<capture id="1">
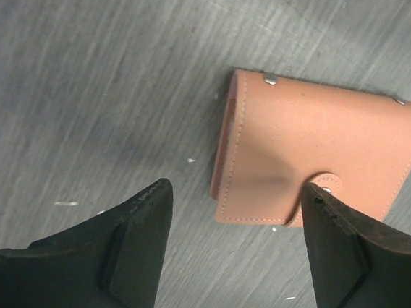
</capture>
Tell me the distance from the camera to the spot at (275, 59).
14.7 cm
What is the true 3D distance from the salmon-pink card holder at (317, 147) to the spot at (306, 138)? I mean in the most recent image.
0.8 cm
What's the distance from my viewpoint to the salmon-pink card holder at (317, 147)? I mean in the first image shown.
14.8 cm
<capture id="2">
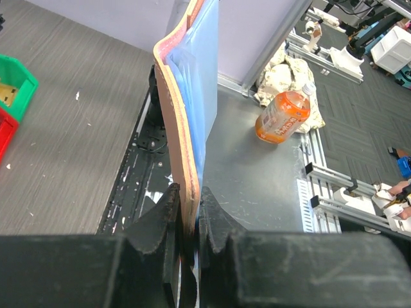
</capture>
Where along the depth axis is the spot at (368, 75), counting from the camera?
391.4 cm
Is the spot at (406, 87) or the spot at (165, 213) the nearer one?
the spot at (165, 213)
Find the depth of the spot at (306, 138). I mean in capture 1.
14.5 cm
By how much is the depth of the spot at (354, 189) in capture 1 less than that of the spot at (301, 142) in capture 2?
74.6 cm
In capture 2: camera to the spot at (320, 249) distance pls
3.4 cm
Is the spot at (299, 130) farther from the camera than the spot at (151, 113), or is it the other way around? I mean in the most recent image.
the spot at (299, 130)
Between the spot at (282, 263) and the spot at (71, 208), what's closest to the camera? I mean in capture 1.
the spot at (71, 208)
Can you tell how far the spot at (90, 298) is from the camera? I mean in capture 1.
7.2 cm
